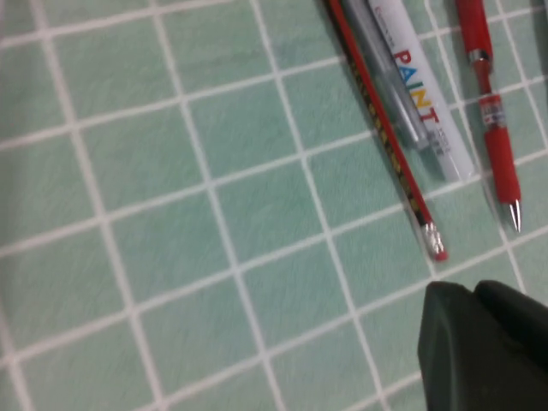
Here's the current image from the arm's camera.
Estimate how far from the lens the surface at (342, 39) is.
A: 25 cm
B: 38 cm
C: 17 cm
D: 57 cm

A

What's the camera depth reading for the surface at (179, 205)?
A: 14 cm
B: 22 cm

B

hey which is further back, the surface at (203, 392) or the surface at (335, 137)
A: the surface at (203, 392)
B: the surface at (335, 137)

B

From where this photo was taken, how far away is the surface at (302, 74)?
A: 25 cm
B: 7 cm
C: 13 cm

A

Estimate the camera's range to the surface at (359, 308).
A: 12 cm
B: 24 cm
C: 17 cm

B

